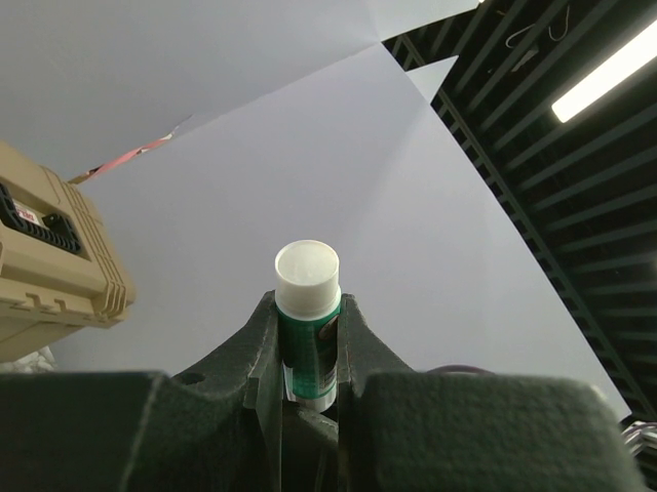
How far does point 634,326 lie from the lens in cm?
237.1

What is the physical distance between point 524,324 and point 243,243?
2.008 ft

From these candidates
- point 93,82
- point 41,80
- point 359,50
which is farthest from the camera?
point 359,50

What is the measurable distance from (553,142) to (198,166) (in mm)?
2060

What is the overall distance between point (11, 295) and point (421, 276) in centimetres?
67.9

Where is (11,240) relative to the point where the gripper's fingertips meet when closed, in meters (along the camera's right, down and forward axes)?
(-0.304, -0.029, 0.237)

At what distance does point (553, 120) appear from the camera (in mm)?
2133

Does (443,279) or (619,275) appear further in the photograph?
(619,275)

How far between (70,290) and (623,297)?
276.4 cm

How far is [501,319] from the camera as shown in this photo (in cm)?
83.9

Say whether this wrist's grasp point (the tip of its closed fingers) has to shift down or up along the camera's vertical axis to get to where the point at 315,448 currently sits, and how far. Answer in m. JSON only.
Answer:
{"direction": "down", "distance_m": 0.061}

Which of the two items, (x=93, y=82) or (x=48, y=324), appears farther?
(x=93, y=82)

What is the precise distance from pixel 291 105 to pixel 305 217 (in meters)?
0.269

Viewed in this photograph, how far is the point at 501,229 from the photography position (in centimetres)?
87.5

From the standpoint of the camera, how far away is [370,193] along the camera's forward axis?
2.882 feet

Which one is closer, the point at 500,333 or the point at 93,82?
the point at 93,82

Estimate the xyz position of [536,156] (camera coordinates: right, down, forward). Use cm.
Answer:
(121.3, -56.3, 237.1)

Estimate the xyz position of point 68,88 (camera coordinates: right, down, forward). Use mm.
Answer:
(-428, -264, 646)

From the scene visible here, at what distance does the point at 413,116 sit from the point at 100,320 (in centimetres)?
74.5

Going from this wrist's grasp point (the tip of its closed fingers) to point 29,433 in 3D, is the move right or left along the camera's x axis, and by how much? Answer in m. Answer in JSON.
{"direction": "left", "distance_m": 0.017}

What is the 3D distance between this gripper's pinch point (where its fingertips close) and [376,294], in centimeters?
69.9

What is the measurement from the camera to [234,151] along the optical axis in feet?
2.903

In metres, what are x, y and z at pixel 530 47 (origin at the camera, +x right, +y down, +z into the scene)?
(1.003, -1.030, 2.014)

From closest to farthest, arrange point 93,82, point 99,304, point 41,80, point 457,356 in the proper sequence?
point 99,304 → point 41,80 → point 93,82 → point 457,356

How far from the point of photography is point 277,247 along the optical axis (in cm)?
84.7

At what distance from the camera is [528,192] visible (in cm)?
258.5

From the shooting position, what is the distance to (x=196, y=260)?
834 millimetres
